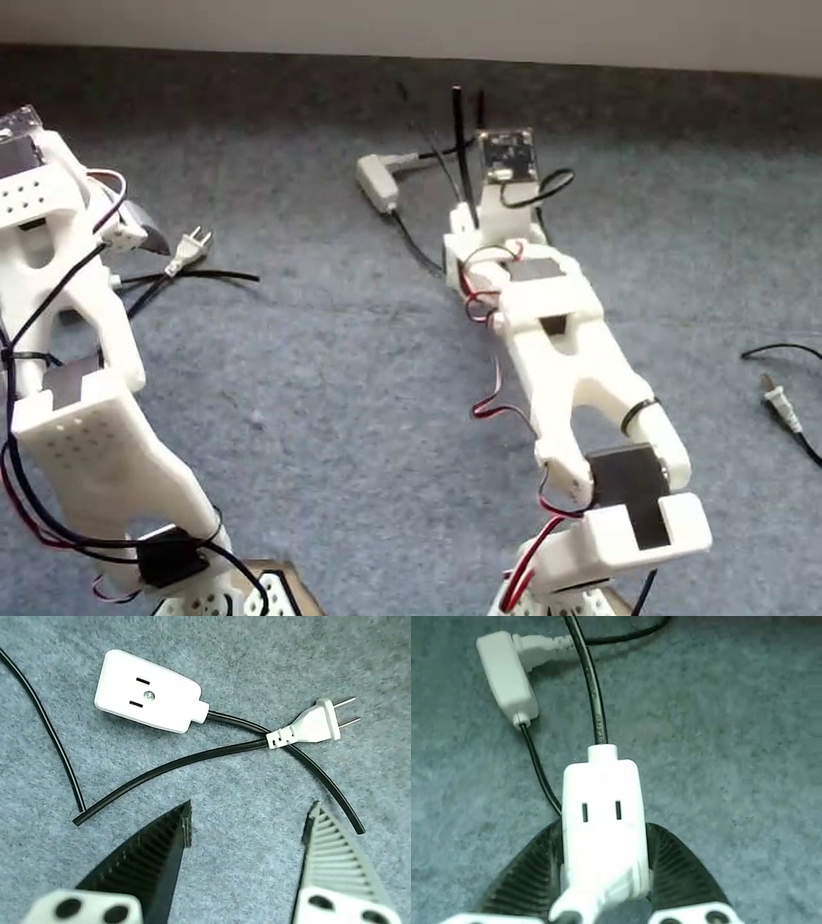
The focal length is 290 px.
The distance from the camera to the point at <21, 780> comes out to 182 mm.
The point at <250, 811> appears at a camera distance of 191 mm.
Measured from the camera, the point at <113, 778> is 182 mm away.
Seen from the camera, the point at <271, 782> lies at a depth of 183 mm.
